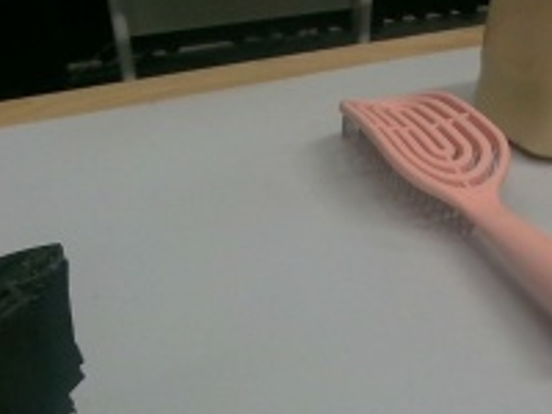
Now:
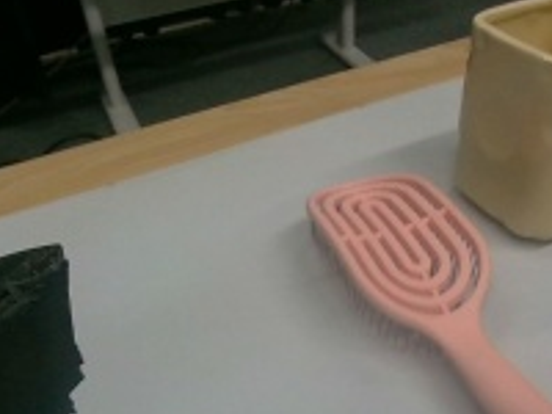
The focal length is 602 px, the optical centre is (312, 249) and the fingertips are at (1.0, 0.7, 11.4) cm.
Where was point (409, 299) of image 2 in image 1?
[436, 173]
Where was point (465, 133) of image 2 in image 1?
[486, 63]
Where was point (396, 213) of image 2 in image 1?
[423, 116]
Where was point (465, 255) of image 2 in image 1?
[486, 147]
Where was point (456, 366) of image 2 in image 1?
[477, 229]
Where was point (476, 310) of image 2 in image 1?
[494, 187]
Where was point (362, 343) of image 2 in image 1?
[388, 223]
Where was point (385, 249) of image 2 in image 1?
[414, 138]
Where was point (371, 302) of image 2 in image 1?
[403, 175]
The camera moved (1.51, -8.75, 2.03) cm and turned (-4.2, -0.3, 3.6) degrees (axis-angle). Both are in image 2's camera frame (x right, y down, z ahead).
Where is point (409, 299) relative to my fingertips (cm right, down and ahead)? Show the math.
Same point in image 1: (436, 173)
Lens distortion: small
Without the rotation = (436, 173) rotated by (4.2, 0.3, -3.6) degrees = (434, 120)
Shift in y = 120 − 299 = -179 px
Pixels from centre = 120 − 249 = -129 px
Depth = (focal length × move down − pixels from centre × move ahead) / shift = (602 × (-8.75) − (-129) × 2.03) / (-179) = (-5267.5 − (-261.87)) / (-179) = -5005.63 / (-179) = 28.0 cm
Right of the camera = (x − centre x) × depth / focal length = (409 − 312) × 28.0 / 602 = 4.5 cm
Down from the camera = (y − centre y) × depth / focal length = (299 − 249) × 28.0 / 602 = 2.3 cm
Offset = (right, down, depth) − fingertips = (4.5, 2.3, 28.0) − (1.0, 0.7, 11.4) = (3.5, 1.6, 16.6) cm
Between the fingers? no
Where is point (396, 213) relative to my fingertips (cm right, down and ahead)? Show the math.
Same point in image 1: (423, 116)
Lens distortion: small
Without the rotation = (423, 116) rotated by (4.2, 0.3, -3.6) degrees = (418, 62)
Shift in y = 62 − 213 = -151 px
Pixels from centre = 62 − 249 = -187 px
Depth = (focal length × move down − pixels from centre × move ahead) / shift = (602 × (-8.75) − (-187) × 2.03) / (-151) = (-5267.5 − (-379.61)) / (-151) = -4887.89 / (-151) = 32.4 cm
Right of the camera = (x − centre x) × depth / focal length = (396 − 312) × 32.4 / 602 = 4.5 cm
Down from the camera = (y − centre y) × depth / focal length = (213 − 249) × 32.4 / 602 = -1.9 cm
Offset = (right, down, depth) − fingertips = (4.5, -1.9, 32.4) − (1.0, 0.7, 11.4) = (3.5, -2.6, 21.0) cm
Between the fingers? no
